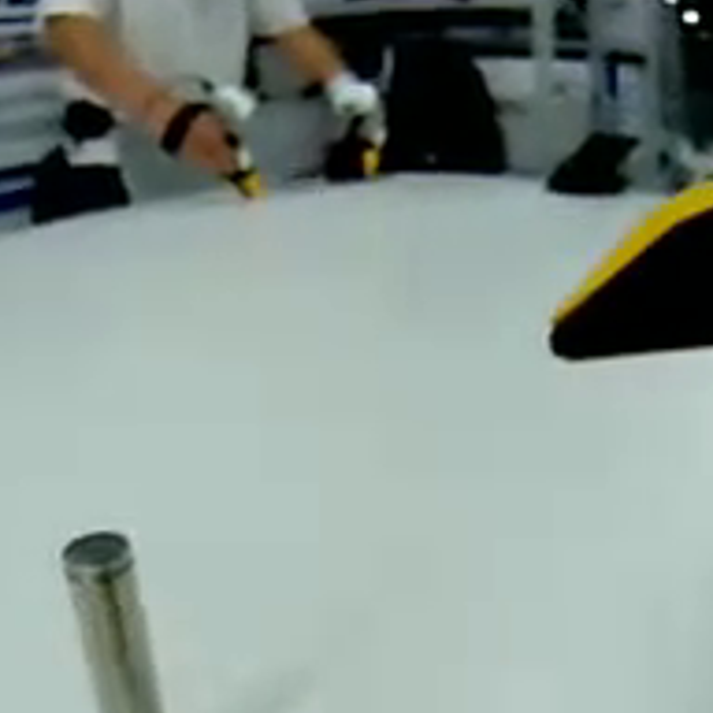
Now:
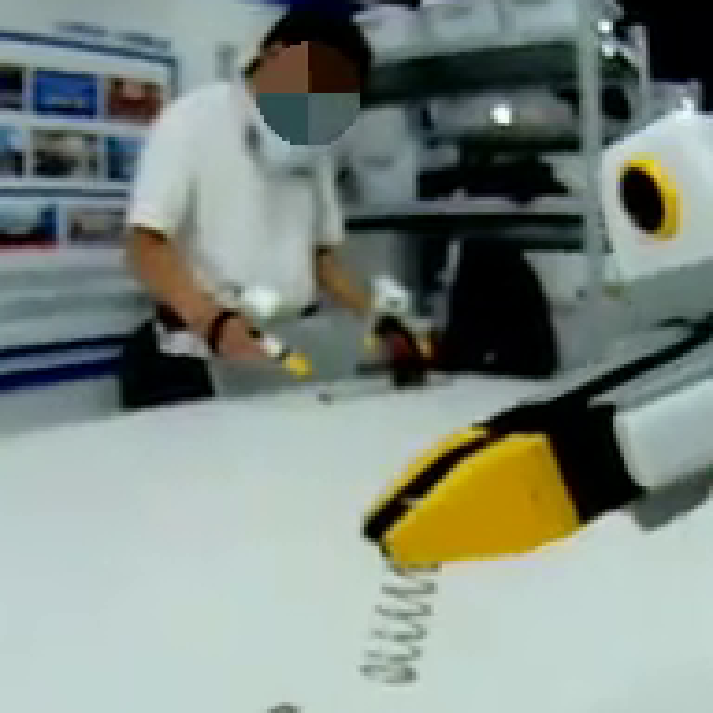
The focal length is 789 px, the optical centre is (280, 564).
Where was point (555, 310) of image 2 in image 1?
[503, 110]
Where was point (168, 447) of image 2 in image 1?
[67, 252]
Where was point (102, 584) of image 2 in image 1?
out of view
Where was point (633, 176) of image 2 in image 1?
moved
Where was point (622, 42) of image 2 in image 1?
out of view
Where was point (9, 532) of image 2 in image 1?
out of view
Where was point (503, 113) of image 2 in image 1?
out of view
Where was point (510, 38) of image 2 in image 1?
out of view
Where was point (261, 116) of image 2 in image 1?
out of view
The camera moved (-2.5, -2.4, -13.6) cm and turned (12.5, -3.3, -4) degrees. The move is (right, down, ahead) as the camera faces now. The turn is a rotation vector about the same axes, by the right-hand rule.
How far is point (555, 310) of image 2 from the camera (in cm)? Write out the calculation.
Match in image 1: (503, 110)
Lens distortion: too large to triangulate
Estimated depth ~ 233.3 cm
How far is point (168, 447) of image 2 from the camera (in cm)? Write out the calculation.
Match in image 1: (67, 252)
Lens distortion: too large to triangulate
Estimated depth ~ 101.3 cm
